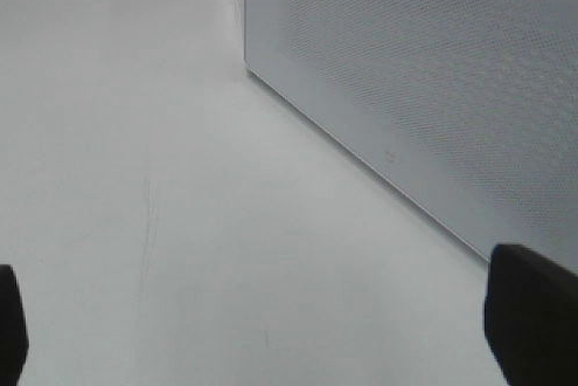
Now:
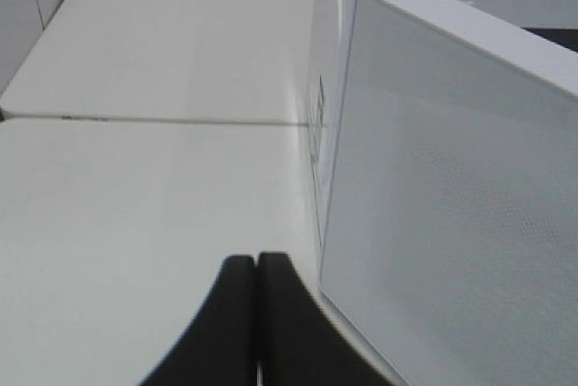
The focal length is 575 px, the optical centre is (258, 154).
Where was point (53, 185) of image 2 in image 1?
[6, 10]
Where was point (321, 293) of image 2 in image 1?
[248, 71]
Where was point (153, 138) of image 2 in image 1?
out of view
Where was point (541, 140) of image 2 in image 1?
out of view
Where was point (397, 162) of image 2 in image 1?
out of view
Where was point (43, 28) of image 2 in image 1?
out of view
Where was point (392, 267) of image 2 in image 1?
[295, 30]
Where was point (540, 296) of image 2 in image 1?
[389, 16]
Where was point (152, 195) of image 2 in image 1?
[98, 14]
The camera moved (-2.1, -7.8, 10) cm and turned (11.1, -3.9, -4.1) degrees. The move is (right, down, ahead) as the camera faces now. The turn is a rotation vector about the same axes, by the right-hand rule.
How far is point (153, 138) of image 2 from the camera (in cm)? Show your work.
Same point in image 1: out of view, so can't triangulate
Estimated depth ≈ 62.6 cm
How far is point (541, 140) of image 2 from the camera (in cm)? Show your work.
Same point in image 1: out of view, so can't triangulate
Estimated depth ≈ 24.9 cm
